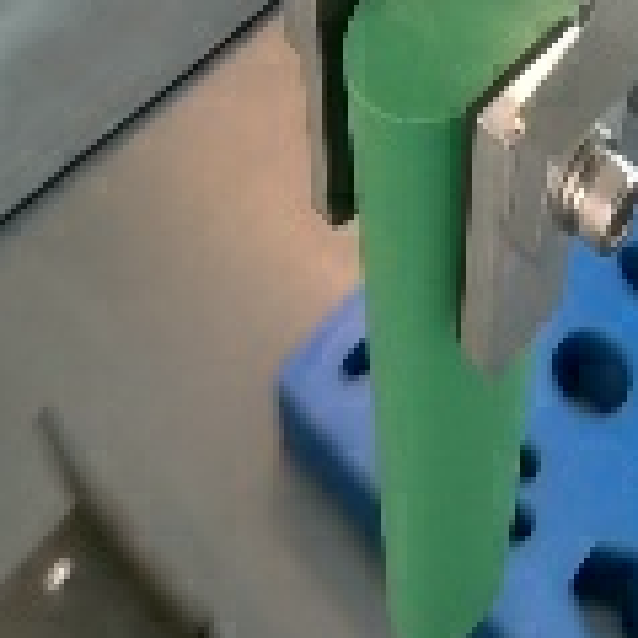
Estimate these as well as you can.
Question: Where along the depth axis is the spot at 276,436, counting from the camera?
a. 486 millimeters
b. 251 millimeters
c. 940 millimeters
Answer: a

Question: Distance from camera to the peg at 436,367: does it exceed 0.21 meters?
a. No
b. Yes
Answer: a

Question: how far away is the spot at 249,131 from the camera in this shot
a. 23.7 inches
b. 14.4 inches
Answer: a

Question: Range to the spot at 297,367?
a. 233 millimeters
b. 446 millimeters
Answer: b

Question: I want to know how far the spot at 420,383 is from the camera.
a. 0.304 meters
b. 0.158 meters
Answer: b

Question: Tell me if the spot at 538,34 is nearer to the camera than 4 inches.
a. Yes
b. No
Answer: b

